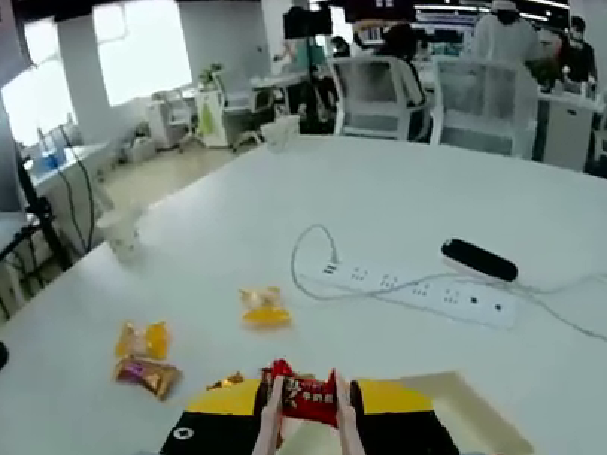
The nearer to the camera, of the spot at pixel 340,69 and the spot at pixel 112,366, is the spot at pixel 112,366.
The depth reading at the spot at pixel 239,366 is 0.316 m.
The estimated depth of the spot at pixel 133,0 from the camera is 3.599 m.
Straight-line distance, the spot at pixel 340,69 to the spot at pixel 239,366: 1.863 m.
